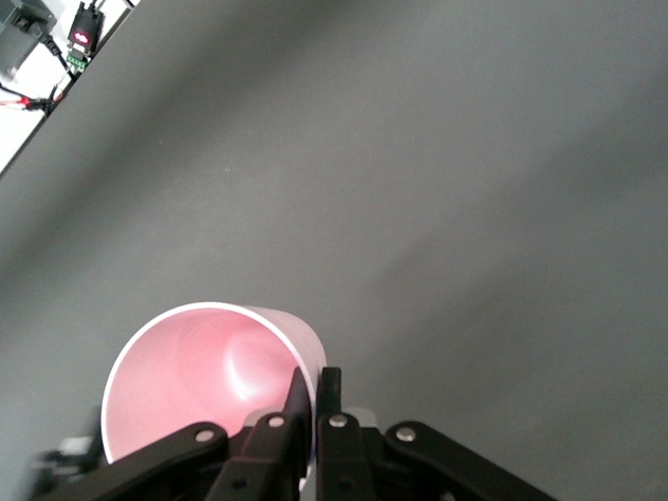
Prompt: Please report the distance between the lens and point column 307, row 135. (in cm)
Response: 55.9 cm.

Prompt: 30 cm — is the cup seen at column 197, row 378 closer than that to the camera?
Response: Yes.

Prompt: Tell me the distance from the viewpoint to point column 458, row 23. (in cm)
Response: 49.9 cm.

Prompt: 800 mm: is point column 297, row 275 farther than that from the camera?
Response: No.

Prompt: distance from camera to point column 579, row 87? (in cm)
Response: 49.5 cm.

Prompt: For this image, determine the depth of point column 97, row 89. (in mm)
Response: 588 mm.

